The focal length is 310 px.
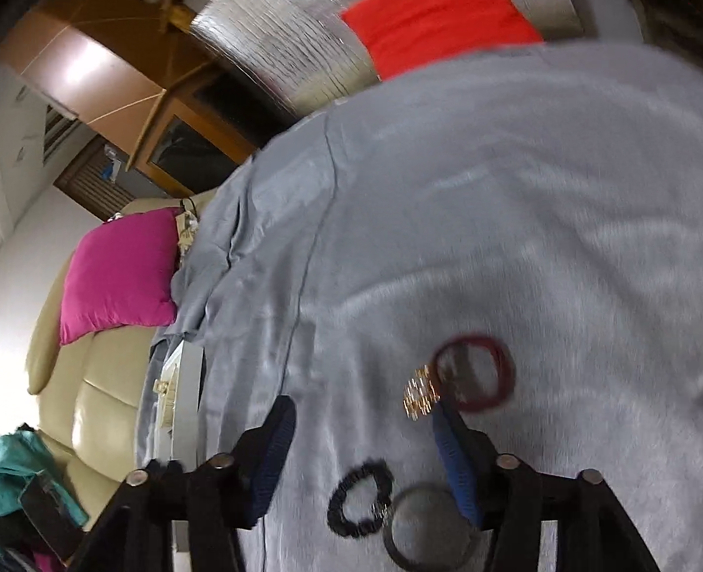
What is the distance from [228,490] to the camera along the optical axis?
0.065 m

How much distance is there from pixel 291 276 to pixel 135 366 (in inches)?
21.39

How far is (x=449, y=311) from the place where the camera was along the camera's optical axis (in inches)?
8.75

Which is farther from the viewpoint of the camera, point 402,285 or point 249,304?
point 249,304

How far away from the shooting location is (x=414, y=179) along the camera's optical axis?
0.350m

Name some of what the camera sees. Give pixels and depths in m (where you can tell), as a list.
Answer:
- dark ring [428, 529]
- grey cloth [529, 196]: 0.222 m
- dark red bangle [475, 373]
- black beaded bracelet [359, 499]

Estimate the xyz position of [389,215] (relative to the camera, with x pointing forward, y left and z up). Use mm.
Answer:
(342, -43, 81)

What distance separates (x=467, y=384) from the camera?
181mm

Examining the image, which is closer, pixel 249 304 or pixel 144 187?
pixel 249 304

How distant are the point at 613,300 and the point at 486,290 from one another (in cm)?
9.5

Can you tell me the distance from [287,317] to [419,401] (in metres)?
0.215

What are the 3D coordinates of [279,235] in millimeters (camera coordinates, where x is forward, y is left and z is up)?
(521, 126, 90)

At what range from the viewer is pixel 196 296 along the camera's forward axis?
620 millimetres

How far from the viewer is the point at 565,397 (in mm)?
135

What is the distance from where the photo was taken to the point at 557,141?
0.231 m

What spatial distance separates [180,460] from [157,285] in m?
0.454

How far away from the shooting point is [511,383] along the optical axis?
162 millimetres

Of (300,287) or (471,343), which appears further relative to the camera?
(300,287)
